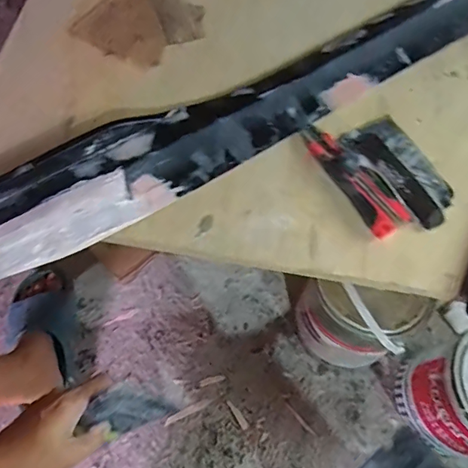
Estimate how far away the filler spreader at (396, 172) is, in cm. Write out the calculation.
Edges: (347, 132), (442, 223)
Physical size across the view ≈ 13.6 cm
Size in pixels = √((442 − 347)² + (223 − 132)²) = 132 px
Focal length ≈ 460 px
Depth = focal length × physical size / size in pixels = 460 × 13.6 / 132 = 47.4 cm
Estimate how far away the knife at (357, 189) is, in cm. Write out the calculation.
Edges: (310, 126), (394, 232)
Physical size across the view ≈ 13.7 cm
Size in pixels = √((394 − 310)² + (232 − 126)²) = 135 px
Depth = focal length × physical size / size in pixels = 460 × 13.7 / 135 = 46.7 cm
